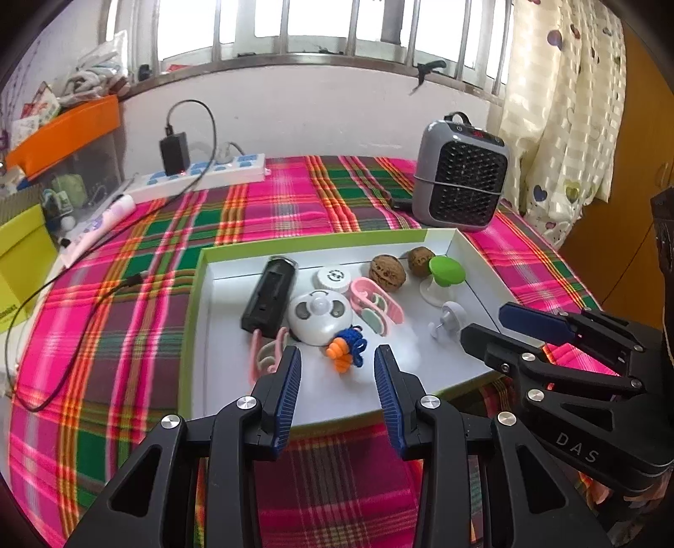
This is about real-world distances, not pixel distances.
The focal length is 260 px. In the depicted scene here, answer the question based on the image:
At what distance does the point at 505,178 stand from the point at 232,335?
1.094 feet

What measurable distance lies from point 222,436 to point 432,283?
7.65 inches

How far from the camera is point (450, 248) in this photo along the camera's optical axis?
0.253m

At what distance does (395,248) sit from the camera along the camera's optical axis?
238 mm

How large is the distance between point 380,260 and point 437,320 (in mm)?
69

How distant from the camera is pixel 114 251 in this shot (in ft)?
0.777

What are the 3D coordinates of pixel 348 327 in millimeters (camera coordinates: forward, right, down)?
(175, 8, 28)

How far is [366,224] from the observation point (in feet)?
0.959

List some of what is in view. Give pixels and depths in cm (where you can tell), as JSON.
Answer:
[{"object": "pin", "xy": [450, 318], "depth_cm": 18.4}, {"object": "round white gadget", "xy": [320, 314], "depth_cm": 17.2}, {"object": "black charger", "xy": [175, 154], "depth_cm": 31.2}, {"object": "curtain", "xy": [560, 105]}]

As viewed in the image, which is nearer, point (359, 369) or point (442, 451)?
point (442, 451)

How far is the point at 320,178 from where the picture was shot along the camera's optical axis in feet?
1.266

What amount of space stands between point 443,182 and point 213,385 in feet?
0.946

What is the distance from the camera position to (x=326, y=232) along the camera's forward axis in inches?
10.87

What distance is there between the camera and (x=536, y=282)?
251mm

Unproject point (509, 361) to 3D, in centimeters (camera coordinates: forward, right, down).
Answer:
(10.0, 8.3, 3.6)

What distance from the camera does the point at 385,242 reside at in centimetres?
23.1

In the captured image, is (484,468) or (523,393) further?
(523,393)

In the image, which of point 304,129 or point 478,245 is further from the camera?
point 304,129
